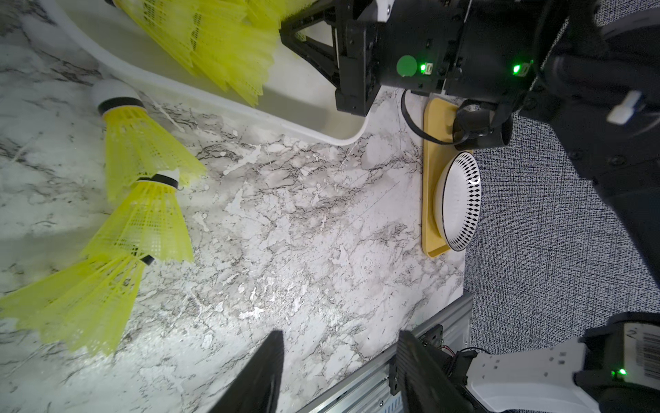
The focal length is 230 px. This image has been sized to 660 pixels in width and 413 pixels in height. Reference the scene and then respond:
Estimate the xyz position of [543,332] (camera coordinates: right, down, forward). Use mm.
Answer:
(530, 292, 588)

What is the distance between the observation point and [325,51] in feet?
0.64

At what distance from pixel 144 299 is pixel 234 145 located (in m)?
0.15

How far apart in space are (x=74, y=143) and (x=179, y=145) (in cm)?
6.8

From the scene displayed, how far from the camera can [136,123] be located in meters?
0.16

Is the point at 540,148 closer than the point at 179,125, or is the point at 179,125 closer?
the point at 179,125

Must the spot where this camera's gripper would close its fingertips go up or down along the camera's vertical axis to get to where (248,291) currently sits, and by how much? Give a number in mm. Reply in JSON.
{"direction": "down", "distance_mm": 33}

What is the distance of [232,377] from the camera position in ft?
0.82

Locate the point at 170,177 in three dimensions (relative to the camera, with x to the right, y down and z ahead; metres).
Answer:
(-0.129, -0.024, 0.179)

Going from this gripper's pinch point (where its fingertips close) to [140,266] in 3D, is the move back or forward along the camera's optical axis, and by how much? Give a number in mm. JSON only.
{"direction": "forward", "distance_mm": 75}

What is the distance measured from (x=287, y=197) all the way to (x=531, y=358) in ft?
1.25

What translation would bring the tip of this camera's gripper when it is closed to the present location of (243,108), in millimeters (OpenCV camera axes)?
(-70, -123, 79)

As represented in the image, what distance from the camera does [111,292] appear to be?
0.15 meters

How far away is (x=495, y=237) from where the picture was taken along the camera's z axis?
2.160 feet

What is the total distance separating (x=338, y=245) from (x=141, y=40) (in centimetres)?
27.8

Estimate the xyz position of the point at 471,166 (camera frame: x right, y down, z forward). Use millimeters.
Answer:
(315, -96, 535)

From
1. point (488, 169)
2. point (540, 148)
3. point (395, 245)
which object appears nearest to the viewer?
point (395, 245)

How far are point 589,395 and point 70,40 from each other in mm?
548

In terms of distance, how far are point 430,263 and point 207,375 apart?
448mm

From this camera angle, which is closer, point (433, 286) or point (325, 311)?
point (325, 311)

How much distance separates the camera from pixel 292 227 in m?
0.28

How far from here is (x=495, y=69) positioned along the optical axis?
0.15 m

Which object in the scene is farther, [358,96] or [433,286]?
[433,286]

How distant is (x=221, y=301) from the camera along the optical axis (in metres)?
0.23

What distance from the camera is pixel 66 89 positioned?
15.9 centimetres

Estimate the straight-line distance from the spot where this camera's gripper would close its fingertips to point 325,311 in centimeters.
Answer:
24.6

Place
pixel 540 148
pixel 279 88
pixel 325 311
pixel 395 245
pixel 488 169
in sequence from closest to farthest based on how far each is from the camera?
1. pixel 279 88
2. pixel 325 311
3. pixel 395 245
4. pixel 540 148
5. pixel 488 169
